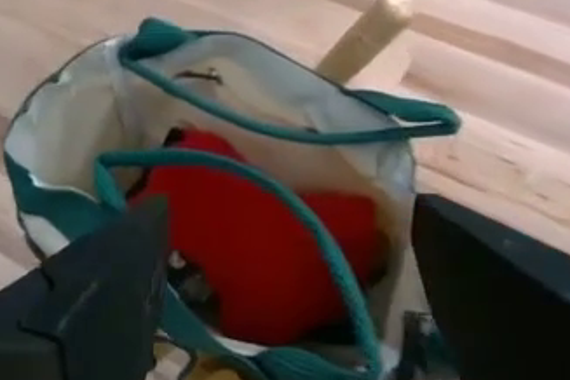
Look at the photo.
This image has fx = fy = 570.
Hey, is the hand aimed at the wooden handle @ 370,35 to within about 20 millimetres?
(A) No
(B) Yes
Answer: A
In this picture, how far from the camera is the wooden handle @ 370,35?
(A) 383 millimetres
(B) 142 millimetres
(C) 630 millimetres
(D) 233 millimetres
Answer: D
